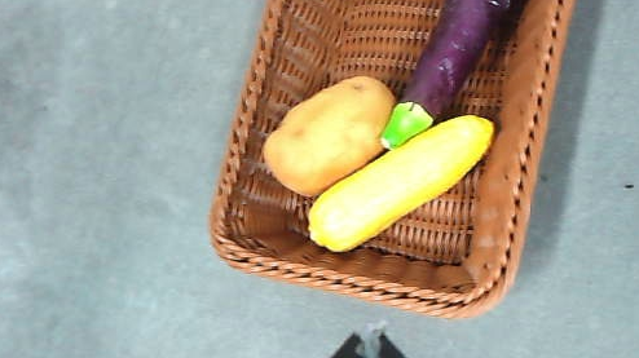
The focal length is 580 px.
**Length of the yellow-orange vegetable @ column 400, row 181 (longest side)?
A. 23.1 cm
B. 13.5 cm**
B. 13.5 cm

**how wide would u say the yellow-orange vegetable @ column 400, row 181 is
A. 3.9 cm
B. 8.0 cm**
A. 3.9 cm

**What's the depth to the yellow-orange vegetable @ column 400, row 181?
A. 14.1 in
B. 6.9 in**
A. 14.1 in

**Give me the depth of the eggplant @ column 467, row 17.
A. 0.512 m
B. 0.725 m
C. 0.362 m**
C. 0.362 m

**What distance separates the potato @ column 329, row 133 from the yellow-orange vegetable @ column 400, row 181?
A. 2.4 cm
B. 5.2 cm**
B. 5.2 cm

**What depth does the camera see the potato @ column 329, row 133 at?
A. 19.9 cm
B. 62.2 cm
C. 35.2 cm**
C. 35.2 cm

